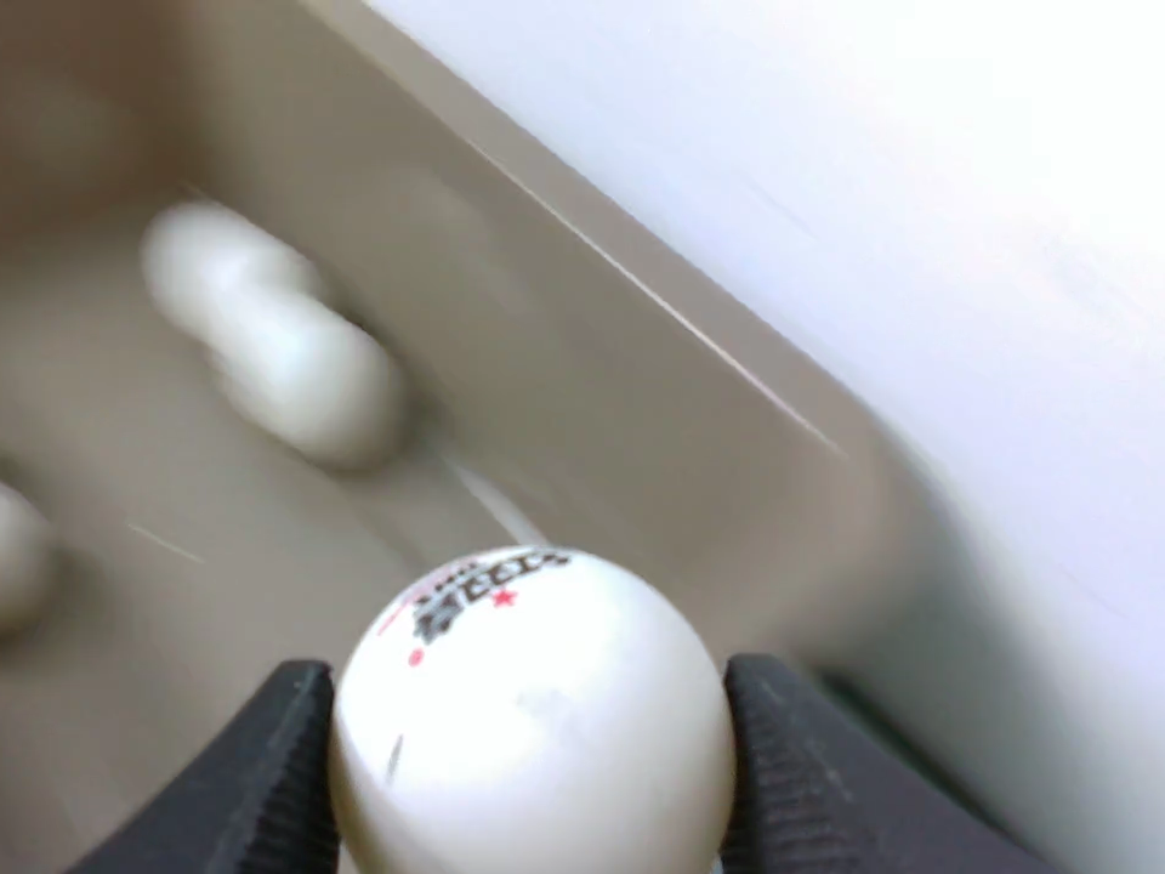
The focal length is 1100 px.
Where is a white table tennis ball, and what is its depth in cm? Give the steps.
Pixel: (530, 756)
Endpoints: (335, 710), (727, 710)
Span in the image = 727 - 335 = 392 px
Physical span ≈ 3.5 cm
Depth = focal length * physical span / span in the image = 1100 * 3.5 / 392 = 9.8 cm
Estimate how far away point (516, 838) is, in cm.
8.8
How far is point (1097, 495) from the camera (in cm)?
17.4
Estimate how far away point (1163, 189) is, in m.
0.141
